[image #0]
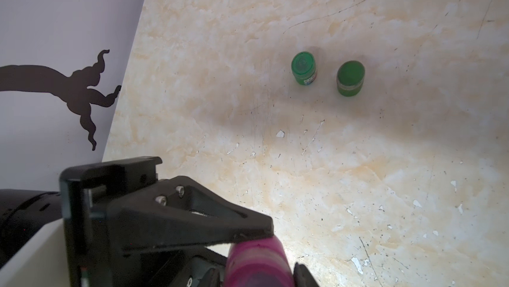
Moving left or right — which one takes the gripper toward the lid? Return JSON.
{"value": "right"}
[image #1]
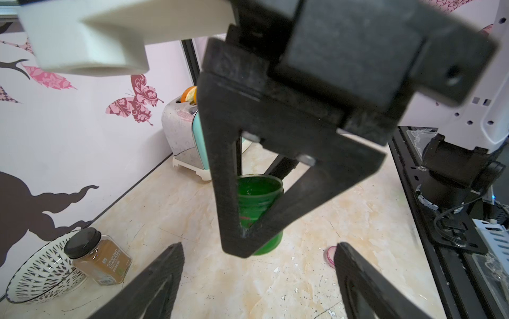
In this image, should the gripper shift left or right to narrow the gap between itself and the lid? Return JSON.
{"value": "left"}
